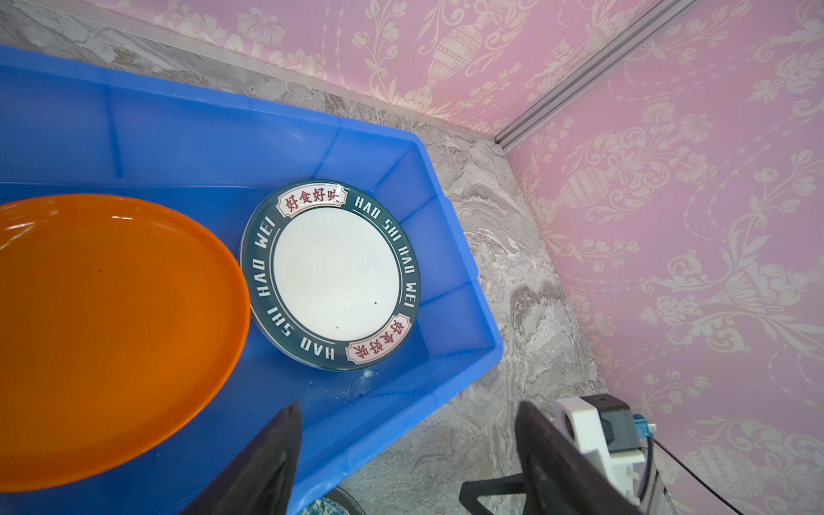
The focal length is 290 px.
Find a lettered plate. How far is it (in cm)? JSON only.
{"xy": [327, 254], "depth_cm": 29.0}
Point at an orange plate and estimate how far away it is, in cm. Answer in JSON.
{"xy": [124, 297], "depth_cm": 18.2}
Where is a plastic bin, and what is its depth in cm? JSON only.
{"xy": [193, 149], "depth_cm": 21.7}
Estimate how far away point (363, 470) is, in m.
0.257
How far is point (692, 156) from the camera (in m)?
0.530
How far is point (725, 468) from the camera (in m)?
0.530
